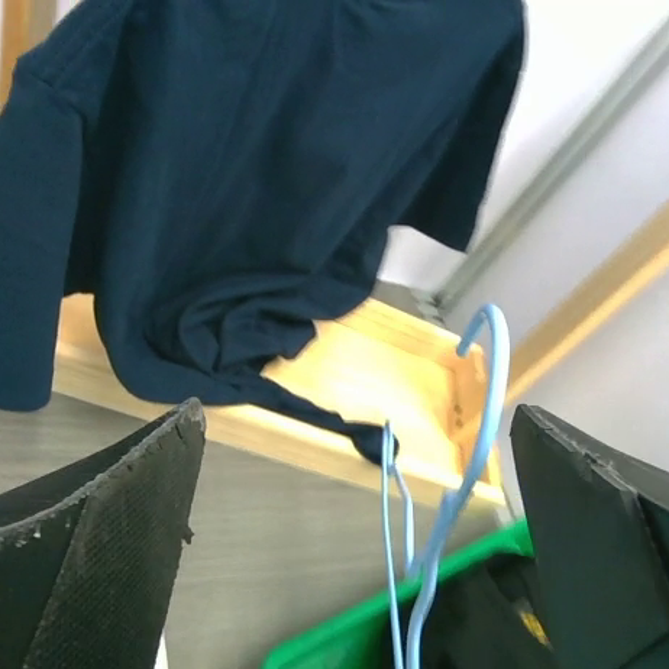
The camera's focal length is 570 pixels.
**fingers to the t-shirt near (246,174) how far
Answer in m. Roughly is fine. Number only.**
0.32

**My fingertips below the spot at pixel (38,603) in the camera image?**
no

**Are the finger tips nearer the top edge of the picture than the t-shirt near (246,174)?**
no

